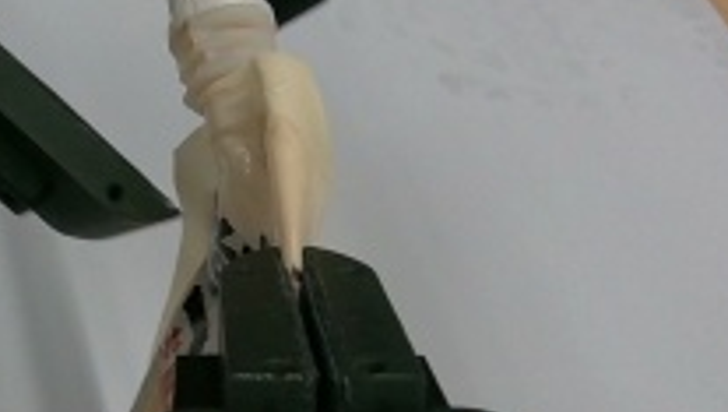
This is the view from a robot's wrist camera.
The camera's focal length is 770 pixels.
Q: what depth is the spot at pixel 420,26 at
A: I'd estimate 37.6 cm.
Q: Between the spot at pixel 216,209 and the spot at pixel 455,121, which is nearer the lens?
A: The spot at pixel 216,209 is in front.
Q: Estimate the camera's range to the spot at pixel 599,311.
A: The depth is 31.6 cm.
Q: Depth of the spot at pixel 627,360 from the viewer?
A: 30.7 cm, roughly.
Q: Please compute the straight-line distance between the spot at pixel 124,96 and the spot at pixel 335,392.
A: I'd say 24.3 cm.
Q: How far is the spot at pixel 124,96 from where the picture was taken?
A: Close to 29.4 cm.
Q: What's the camera depth reading for the spot at pixel 335,392?
A: 7.8 cm, roughly.
